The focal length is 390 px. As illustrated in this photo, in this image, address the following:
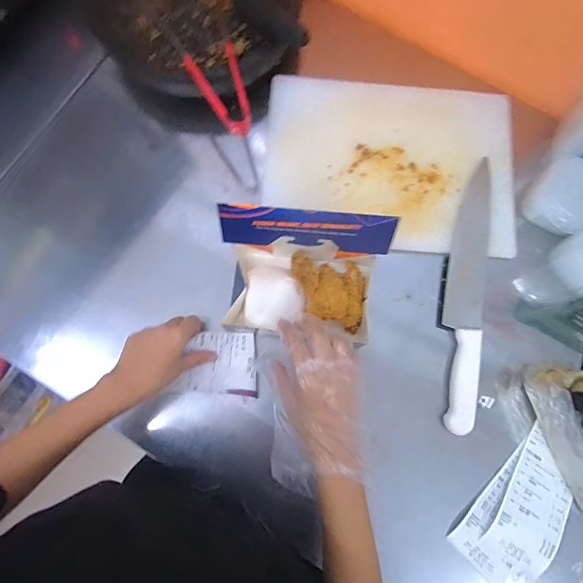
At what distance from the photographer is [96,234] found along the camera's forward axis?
1.16 meters

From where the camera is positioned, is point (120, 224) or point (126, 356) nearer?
point (126, 356)

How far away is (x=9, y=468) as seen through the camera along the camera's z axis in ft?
1.07

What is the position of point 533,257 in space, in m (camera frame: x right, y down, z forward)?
(0.348, -0.048, 0.553)

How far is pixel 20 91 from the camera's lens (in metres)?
0.67

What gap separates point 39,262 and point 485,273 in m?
1.11

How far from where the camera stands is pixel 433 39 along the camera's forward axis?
61.0 centimetres

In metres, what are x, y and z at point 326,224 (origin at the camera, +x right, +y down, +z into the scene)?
(0.034, -0.065, 0.378)

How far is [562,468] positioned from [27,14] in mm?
986

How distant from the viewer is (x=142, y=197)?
117.4cm

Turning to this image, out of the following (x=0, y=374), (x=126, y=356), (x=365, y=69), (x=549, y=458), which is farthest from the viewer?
(x=0, y=374)

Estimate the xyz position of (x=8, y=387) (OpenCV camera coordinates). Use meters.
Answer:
(-0.617, 0.210, 0.851)

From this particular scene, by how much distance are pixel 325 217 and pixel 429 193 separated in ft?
0.78

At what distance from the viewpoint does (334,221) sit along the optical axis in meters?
0.37

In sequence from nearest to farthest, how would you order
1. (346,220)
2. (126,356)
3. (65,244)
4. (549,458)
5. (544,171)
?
(346,220), (126,356), (549,458), (544,171), (65,244)

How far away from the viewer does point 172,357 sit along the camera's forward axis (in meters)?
0.43

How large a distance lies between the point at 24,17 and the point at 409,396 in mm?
810

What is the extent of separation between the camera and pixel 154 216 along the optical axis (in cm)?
120.4

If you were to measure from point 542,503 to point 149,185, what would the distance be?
1.16 meters

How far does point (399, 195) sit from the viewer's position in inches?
21.08

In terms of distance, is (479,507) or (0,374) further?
(0,374)

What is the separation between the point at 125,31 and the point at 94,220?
27.56 inches

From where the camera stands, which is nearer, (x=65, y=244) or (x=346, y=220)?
(x=346, y=220)
